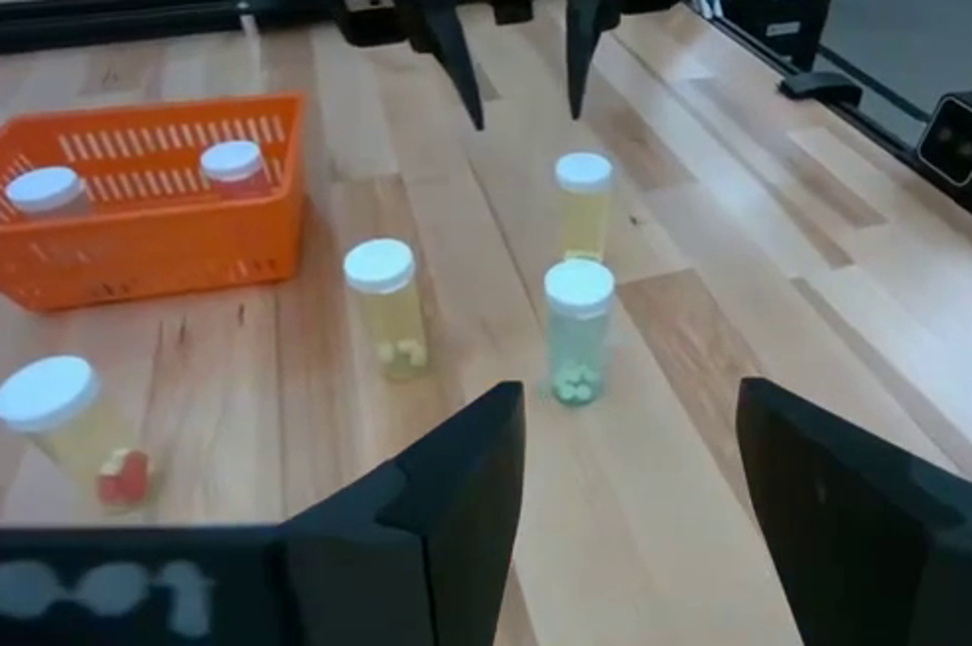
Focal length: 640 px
Name the horizontal side of the pill bottle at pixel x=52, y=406, as seen in the picture, where the gripper is.

right

Which side of the orange basket at pixel x=166, y=239 are the jaws on in the picture, left or right?

right

would the pill bottle travel farther from the camera or closer to it on its way to the orange basket at pixel x=166, y=239?

farther

